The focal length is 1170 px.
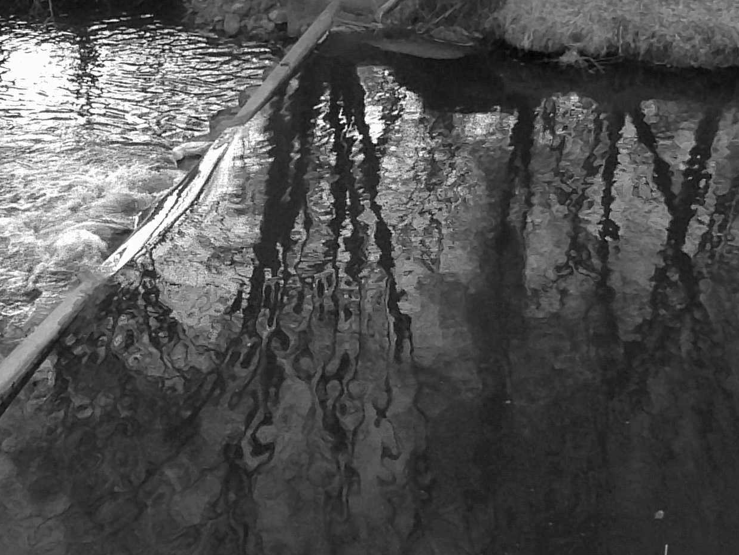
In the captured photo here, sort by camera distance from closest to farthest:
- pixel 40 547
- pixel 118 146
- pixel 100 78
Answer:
1. pixel 40 547
2. pixel 118 146
3. pixel 100 78

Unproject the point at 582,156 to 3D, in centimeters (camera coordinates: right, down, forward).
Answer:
(212, -121, 1183)

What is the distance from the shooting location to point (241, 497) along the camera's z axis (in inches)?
249

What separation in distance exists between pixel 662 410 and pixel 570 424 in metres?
0.62

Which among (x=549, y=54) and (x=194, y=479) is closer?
(x=194, y=479)

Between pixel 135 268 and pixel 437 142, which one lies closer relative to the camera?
pixel 135 268

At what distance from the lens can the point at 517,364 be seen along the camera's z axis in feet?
25.6

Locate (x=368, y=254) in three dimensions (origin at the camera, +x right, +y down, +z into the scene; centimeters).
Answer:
(-2, -19, 938)

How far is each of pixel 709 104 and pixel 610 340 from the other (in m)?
6.20

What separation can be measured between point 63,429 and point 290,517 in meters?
1.58

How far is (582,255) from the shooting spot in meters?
9.55

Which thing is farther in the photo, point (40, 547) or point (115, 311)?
point (115, 311)

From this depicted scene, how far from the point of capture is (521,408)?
7.31 metres

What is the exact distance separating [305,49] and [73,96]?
315 centimetres

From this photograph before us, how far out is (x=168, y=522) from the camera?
6.11 metres

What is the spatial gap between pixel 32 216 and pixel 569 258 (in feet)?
14.6

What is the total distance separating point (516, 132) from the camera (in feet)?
40.9

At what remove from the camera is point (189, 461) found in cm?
662

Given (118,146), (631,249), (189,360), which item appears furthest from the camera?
(118,146)

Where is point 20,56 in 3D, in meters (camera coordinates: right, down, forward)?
(-4.52, -2.85, 14.80)

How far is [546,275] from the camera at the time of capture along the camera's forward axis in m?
9.14

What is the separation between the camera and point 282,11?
16.3 meters

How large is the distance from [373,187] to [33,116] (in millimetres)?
4073
